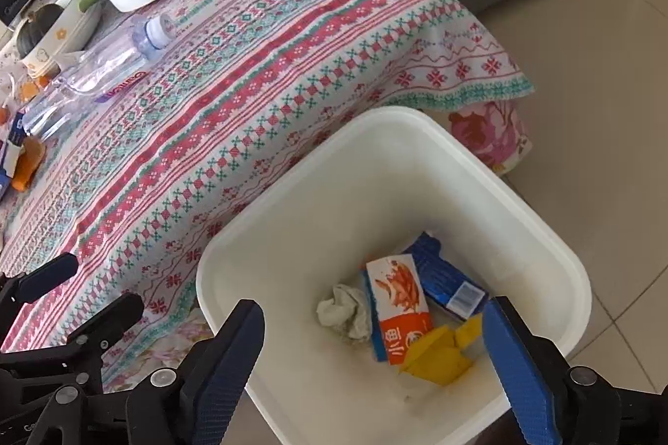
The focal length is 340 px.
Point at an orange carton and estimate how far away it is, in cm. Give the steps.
Position in the image: (399, 300)
Opposite edges: (377, 314), (426, 302)
Span in the image = sqrt((426 - 377)^2 + (314 - 302)^2) = 50 px
Physical span ≈ 5.6 cm
Distance from the camera = focal length * physical span / span in the image = 340 * 5.6 / 50 = 38.1 cm
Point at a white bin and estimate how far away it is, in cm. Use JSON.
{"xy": [361, 427], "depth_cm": 25.1}
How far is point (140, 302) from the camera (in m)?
0.166
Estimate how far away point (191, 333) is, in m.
0.293
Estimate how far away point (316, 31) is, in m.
0.235
